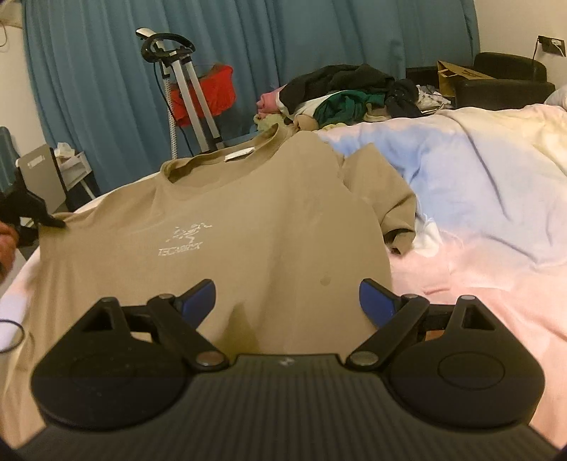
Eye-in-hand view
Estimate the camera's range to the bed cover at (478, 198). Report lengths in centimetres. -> approx. 22.7cm
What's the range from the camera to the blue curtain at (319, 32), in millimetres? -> approx. 1074mm
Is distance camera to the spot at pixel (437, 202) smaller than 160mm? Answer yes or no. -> no
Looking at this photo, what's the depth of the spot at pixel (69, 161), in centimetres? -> approx. 123.7cm
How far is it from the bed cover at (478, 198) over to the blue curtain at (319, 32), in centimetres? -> approx. 126.5cm
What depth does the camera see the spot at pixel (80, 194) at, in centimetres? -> approx. 143.0cm
